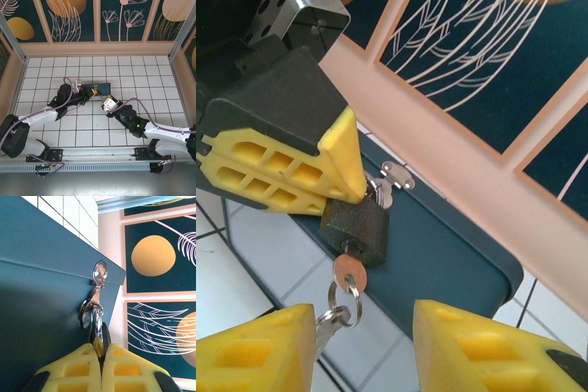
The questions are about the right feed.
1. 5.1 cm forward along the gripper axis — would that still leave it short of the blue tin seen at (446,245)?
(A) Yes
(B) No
(A)
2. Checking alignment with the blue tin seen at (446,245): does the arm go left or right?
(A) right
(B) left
(A)
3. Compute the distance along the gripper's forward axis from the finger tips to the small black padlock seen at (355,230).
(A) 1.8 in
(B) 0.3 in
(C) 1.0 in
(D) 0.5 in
(A)
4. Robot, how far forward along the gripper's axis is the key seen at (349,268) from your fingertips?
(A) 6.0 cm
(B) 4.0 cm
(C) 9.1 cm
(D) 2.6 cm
(B)
